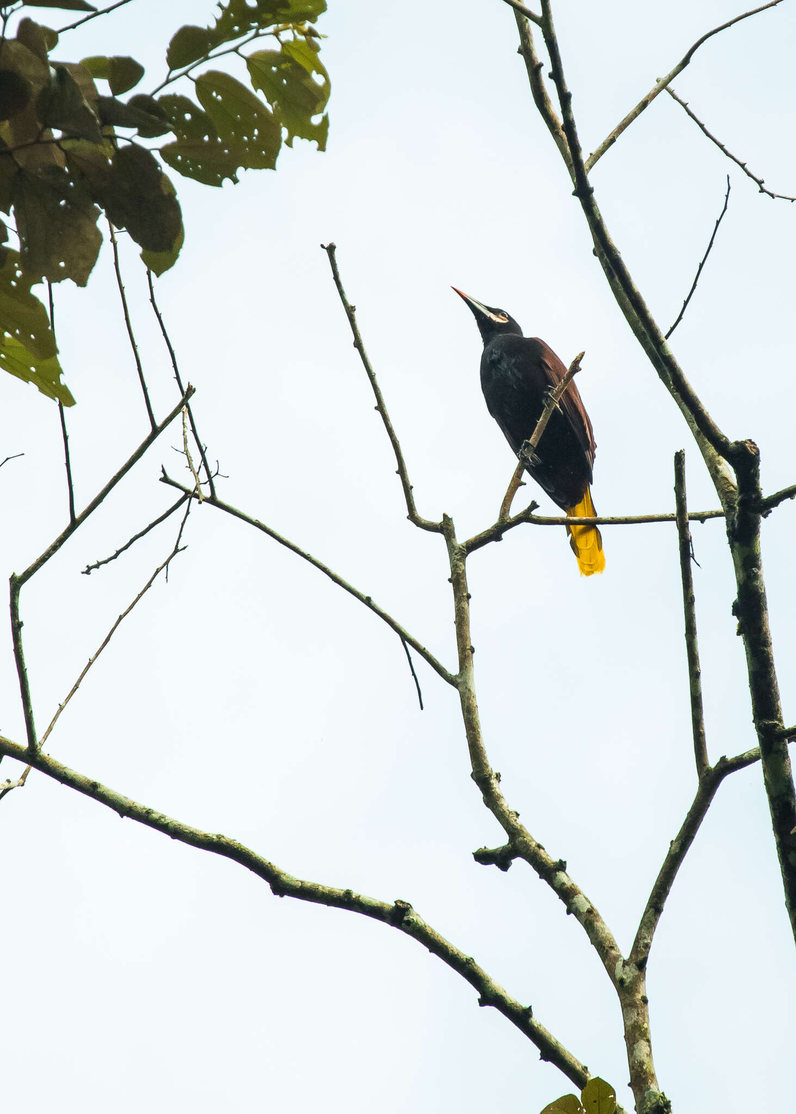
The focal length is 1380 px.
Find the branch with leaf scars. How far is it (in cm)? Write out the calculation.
Position in the image: (493, 779)
Edge pixels: (443, 518), (613, 983)
Size in the image = sqrt((613 - 443)**2 + (983 - 518)**2) = 495 px
Physical size ~ 66.0 cm
Depth = focal length * physical size / size in the image = 1380 * 66.0 / 495 = 184.0 cm
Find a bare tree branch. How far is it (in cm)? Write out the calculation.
Position in the image: (690, 616)
Edge pixels: (679, 451), (701, 774)
Size in the image = sqrt((701 - 679)**2 + (774 - 451)**2) = 324 px
Physical size ~ 40.9 cm
Depth = focal length * physical size / size in the image = 1380 * 40.9 / 324 = 174.2 cm
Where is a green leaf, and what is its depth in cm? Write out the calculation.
Position in the image: (56, 225)
Edge pixels: (39, 172), (78, 285)
Size in the image = sqrt((78 - 39)**2 + (285 - 172)**2) = 120 px
Physical size ~ 11.9 cm
Depth = focal length * physical size / size in the image = 1380 * 11.9 / 120 = 136.8 cm
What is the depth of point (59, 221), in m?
1.36
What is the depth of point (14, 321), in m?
1.41
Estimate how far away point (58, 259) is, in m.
1.37
